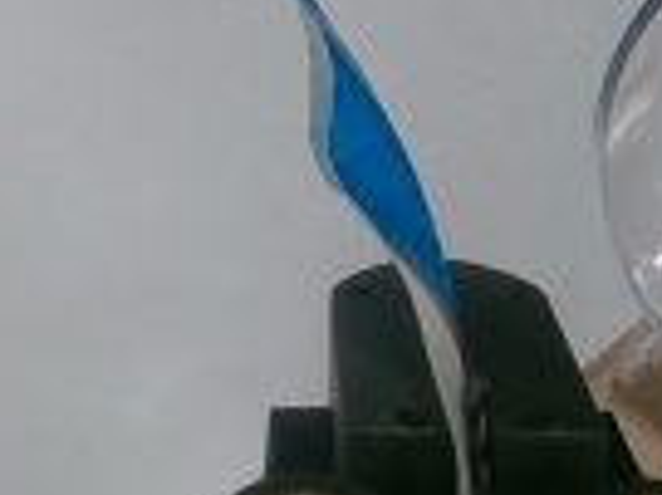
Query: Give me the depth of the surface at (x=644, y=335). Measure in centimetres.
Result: approximately 17.0 cm
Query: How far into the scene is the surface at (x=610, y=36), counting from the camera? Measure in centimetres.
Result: approximately 32.9 cm
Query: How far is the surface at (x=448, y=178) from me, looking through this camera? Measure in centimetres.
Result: approximately 29.3 cm
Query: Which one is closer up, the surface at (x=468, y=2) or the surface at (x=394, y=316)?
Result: the surface at (x=394, y=316)
